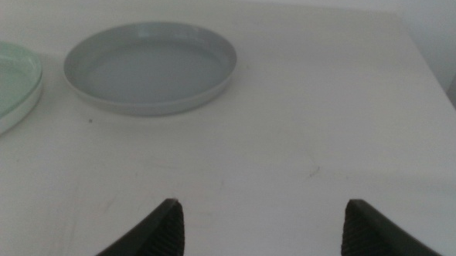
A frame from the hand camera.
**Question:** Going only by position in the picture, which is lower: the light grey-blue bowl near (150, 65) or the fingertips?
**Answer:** the fingertips

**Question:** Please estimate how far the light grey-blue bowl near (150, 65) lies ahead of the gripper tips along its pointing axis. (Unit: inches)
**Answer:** 12.3

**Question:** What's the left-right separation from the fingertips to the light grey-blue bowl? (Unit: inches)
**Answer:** left: 4.8

